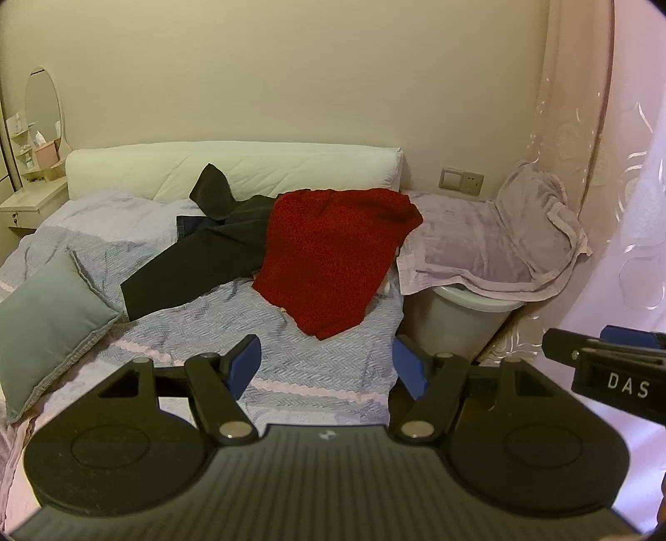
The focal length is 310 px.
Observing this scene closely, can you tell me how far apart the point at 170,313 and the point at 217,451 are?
703 mm

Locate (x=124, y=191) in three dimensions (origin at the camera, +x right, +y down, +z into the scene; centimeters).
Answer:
(-79.5, -30.4, 97.1)

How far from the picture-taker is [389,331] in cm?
65.7

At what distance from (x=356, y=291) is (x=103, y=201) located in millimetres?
978

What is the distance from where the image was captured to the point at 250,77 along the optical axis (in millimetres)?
840

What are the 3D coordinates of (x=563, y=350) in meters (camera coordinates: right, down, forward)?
(0.257, 0.088, 0.266)

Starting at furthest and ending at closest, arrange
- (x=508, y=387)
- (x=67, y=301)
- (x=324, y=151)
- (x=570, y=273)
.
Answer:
(x=324, y=151) → (x=570, y=273) → (x=67, y=301) → (x=508, y=387)

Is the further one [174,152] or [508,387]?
[174,152]

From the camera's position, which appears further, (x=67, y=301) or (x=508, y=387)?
(x=67, y=301)

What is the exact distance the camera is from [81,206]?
86.5cm

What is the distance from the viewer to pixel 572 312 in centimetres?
63.6

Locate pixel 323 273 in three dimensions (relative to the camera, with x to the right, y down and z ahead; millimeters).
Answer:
(-18, 6, 671)

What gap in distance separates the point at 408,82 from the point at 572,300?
0.802 m

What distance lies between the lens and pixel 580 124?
1.804 feet

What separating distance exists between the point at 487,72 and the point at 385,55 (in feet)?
1.092

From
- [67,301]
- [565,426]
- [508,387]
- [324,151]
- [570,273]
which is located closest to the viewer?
[565,426]

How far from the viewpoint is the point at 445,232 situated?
2.869 ft

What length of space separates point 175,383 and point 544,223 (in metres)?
0.962

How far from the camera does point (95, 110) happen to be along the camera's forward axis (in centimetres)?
87.8

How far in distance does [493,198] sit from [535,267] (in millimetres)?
398

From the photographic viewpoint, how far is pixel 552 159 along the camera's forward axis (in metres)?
0.715

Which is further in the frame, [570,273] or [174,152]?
[174,152]

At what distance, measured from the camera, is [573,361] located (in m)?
0.253
